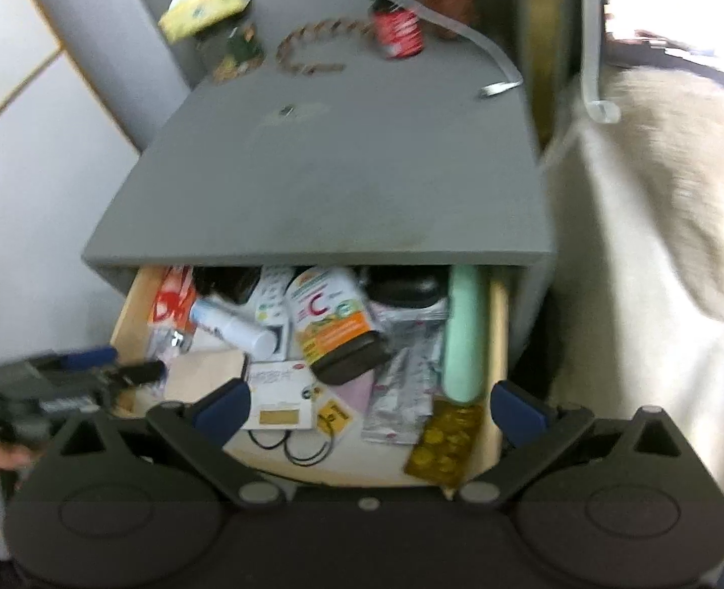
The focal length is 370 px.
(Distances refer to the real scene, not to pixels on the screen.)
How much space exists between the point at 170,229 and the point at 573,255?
15.98 inches

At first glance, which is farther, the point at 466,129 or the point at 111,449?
the point at 466,129

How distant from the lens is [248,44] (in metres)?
0.459

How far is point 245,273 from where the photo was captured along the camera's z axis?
1.411 feet

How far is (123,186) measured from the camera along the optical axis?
16.29 inches

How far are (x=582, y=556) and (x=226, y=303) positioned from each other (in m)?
0.456

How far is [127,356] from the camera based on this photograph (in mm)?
426

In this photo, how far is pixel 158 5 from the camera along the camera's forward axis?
0.434 m

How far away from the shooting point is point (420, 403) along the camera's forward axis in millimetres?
346

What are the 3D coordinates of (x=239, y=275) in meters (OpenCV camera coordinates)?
(-0.147, -0.022, 0.428)

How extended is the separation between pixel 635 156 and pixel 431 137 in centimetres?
18.3

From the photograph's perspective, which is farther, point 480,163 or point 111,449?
point 480,163

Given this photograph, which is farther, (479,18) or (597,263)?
(479,18)

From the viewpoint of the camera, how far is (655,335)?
0.187 meters

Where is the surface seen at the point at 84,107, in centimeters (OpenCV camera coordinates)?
(-45.4, -29.7, 41.7)

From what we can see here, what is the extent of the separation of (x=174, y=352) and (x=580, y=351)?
18.36 inches

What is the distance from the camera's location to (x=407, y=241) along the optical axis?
249mm
